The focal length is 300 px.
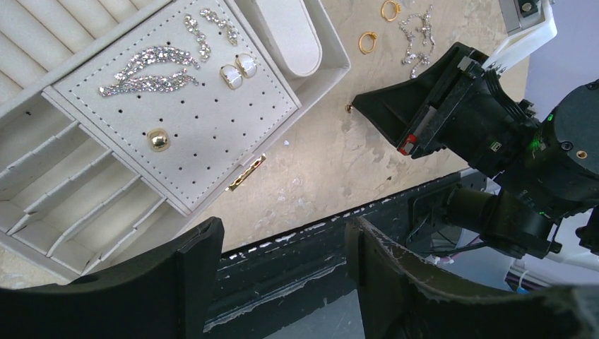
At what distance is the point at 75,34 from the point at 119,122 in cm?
4.7

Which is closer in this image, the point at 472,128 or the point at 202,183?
the point at 202,183

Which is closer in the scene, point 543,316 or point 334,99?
point 543,316

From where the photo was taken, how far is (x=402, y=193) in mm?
428

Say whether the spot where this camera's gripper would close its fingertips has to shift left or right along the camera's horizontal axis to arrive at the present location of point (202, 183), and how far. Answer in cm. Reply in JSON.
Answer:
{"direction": "left", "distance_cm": 5.7}

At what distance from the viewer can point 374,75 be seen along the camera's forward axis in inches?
14.05

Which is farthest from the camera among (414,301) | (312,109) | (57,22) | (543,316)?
(312,109)

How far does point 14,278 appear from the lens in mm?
212

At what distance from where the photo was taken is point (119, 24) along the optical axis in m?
0.154

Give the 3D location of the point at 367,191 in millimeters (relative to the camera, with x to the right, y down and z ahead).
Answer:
(82, 25, 391)

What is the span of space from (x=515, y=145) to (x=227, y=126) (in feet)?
0.690

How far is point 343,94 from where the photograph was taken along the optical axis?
1.110 feet

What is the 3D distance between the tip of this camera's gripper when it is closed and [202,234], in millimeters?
46

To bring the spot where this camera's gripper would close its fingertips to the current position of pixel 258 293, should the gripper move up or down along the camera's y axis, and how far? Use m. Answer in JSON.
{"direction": "down", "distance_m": 0.104}

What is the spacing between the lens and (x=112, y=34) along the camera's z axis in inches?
6.02

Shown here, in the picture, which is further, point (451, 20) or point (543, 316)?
point (451, 20)

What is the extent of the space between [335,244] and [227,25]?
0.274 m

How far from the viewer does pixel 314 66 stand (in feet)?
0.691

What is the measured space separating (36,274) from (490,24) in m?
0.622

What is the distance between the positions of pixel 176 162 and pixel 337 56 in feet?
0.450

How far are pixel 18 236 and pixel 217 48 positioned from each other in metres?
0.142

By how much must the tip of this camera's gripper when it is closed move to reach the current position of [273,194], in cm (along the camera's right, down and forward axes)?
(-2.4, -0.2, 16.7)

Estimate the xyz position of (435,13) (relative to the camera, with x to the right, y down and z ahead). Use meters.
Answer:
(0.171, -0.207, 0.392)

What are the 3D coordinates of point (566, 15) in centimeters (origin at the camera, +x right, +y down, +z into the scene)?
(47.0, -28.1, 53.9)

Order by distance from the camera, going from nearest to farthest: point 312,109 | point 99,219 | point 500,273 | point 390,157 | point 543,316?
point 543,316 → point 99,219 → point 312,109 → point 390,157 → point 500,273

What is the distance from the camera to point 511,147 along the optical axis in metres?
0.227

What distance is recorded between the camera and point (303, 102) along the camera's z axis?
0.724ft
